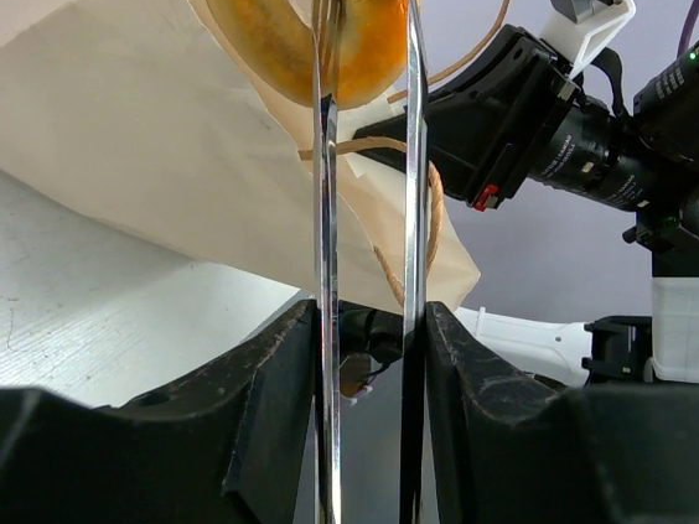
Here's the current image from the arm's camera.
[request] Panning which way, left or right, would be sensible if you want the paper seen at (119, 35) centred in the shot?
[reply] left
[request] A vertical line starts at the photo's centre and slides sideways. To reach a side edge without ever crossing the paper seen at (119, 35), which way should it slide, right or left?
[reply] right
